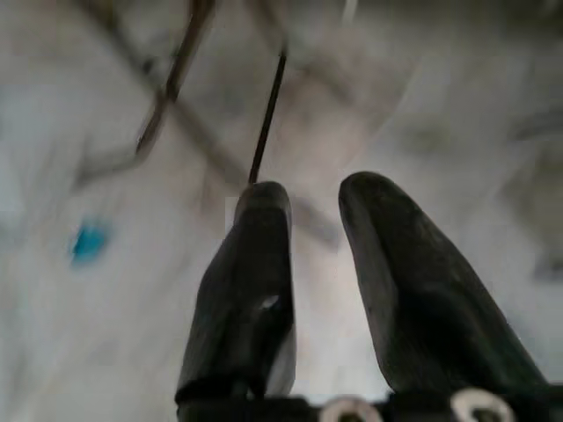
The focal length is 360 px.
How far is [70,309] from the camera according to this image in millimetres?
735

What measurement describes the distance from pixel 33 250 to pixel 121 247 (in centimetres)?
19.6

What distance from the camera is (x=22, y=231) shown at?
791 millimetres

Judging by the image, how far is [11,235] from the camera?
78.8cm

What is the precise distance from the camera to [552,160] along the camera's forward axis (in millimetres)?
916

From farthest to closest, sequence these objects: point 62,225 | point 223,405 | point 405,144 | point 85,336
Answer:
point 405,144 → point 62,225 → point 85,336 → point 223,405

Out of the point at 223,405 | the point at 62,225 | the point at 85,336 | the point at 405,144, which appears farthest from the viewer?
the point at 405,144

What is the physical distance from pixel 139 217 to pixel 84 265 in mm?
153

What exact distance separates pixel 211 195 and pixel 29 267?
1.386ft

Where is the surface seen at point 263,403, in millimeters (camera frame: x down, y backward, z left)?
(34, -61, 3)

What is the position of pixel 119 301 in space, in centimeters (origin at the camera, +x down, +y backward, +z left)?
(19.5, -74.1, 34.6)

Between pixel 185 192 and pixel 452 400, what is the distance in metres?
0.817

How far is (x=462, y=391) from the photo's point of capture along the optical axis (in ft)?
0.203

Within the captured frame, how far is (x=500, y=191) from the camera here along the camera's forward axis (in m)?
0.862

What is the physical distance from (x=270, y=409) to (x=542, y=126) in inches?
46.96

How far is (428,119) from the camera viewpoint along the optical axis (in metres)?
0.966

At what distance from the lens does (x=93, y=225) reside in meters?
0.797

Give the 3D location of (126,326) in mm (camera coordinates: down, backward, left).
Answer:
(241, -718, 321)

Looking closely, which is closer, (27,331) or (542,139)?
(27,331)

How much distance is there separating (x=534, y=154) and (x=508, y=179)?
0.126 m

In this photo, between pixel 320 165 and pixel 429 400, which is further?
pixel 320 165

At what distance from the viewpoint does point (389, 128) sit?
3.086ft
